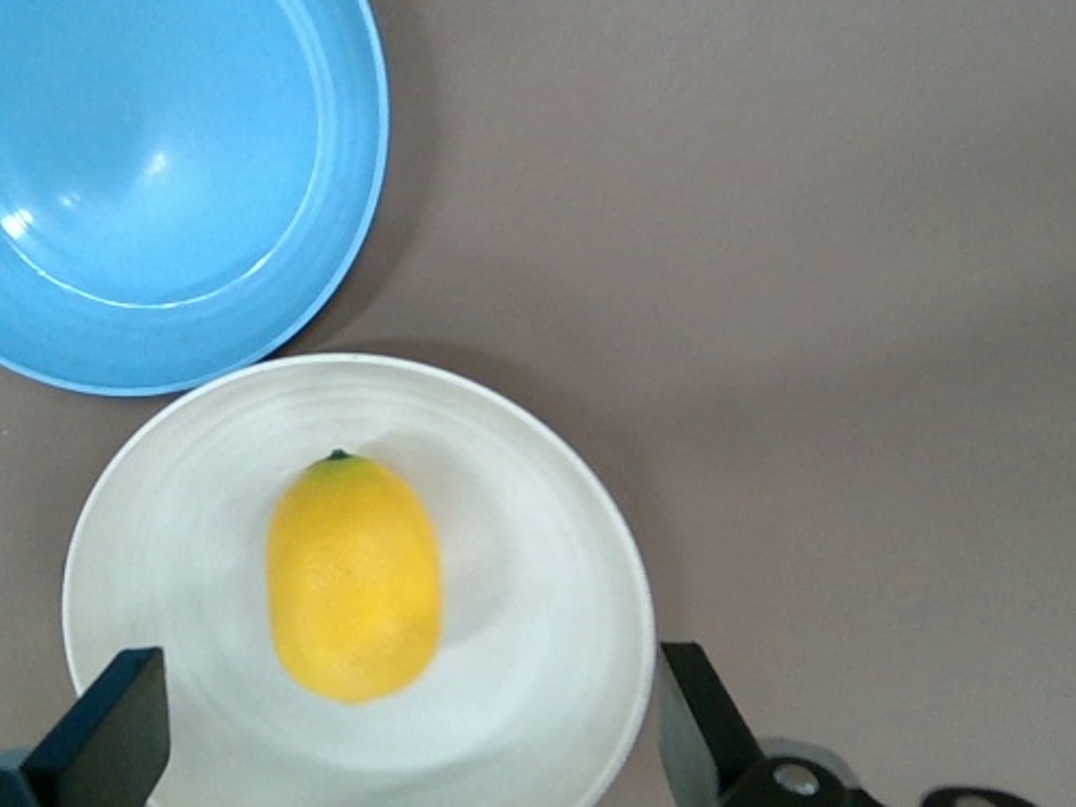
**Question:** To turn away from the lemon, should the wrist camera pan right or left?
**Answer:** Right.

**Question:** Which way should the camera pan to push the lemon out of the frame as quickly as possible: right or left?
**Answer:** Right.

